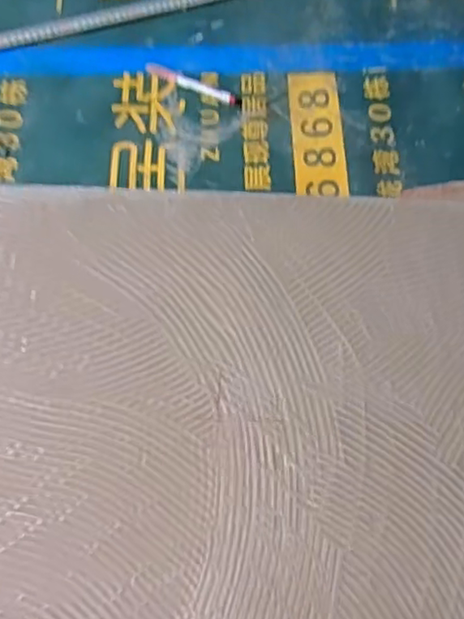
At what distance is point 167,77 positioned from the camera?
85.4cm

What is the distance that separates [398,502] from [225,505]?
16.5 cm

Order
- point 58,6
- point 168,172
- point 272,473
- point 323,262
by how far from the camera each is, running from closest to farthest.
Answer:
1. point 272,473
2. point 323,262
3. point 168,172
4. point 58,6

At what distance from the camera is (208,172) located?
2.650 feet

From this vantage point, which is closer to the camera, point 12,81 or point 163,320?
point 163,320

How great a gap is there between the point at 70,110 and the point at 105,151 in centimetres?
8.0

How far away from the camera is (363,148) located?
0.82 metres

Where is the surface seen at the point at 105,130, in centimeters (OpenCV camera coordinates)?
(-16.6, -23.5, 83.2)

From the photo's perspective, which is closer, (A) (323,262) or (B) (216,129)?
(A) (323,262)

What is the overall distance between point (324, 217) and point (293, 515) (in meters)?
0.32

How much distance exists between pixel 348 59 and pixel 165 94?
0.846 feet

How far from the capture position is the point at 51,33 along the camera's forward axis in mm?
890

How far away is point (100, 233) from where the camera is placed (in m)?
0.71

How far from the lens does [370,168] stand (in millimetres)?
808

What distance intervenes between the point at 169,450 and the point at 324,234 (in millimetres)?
284

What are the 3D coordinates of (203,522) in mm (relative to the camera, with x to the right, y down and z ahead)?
(-26, 197, 625)

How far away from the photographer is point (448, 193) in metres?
0.74

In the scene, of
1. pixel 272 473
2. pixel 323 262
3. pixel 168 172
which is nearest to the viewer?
pixel 272 473

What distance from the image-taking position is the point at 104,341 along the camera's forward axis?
0.67 meters

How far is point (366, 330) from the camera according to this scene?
0.68 m

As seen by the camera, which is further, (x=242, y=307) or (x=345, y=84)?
(x=345, y=84)

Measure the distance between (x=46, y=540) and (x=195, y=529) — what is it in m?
0.14

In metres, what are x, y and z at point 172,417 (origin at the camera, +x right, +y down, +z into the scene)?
(-0.058, 0.105, 0.653)
